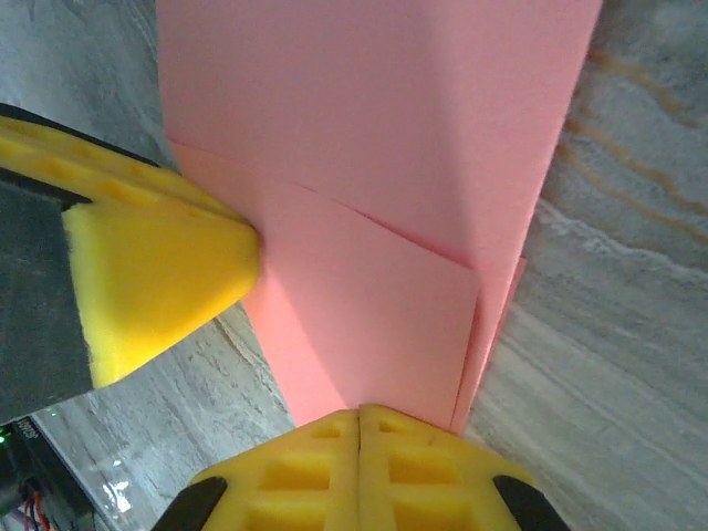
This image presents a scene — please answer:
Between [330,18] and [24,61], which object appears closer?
[330,18]

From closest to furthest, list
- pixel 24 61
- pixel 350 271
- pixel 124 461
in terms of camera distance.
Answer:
pixel 350 271 < pixel 24 61 < pixel 124 461

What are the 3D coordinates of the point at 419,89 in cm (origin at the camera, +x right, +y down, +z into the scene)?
(1.0, -2.8, 6.8)

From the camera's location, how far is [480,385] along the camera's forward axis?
0.075 meters

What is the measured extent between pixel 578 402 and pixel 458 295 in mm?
24

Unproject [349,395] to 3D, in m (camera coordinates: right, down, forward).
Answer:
(-0.001, 0.029, 0.097)

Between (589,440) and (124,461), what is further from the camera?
(124,461)

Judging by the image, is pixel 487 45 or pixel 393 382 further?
pixel 393 382

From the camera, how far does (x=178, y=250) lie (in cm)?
8.3

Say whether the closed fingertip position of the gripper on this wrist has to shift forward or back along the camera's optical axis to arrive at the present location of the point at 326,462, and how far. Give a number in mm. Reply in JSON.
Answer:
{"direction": "back", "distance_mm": 23}

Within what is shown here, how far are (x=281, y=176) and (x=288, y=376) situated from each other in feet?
0.164

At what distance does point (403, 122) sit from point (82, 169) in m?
0.064

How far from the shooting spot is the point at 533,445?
0.072 meters

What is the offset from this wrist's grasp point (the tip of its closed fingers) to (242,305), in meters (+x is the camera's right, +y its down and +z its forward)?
(-0.031, -0.025, 0.020)

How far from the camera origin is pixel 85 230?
0.071 meters

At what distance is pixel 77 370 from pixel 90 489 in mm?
252

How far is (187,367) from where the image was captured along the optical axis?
14.2 cm

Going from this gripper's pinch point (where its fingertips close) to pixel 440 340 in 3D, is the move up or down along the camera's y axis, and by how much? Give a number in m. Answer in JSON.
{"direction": "up", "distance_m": 0.022}

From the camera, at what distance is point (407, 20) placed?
2.63 inches

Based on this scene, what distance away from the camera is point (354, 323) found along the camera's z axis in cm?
9.0

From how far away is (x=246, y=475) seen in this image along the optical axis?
2.54 inches

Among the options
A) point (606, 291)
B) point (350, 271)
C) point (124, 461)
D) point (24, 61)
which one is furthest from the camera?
point (124, 461)

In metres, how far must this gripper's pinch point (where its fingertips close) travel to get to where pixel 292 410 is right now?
0.025

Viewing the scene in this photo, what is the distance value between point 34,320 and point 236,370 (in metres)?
0.058

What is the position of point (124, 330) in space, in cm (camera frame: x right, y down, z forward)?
(-4.2, 1.2, 7.8)

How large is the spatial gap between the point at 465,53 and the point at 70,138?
0.301 ft

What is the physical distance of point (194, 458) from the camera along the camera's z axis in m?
0.157
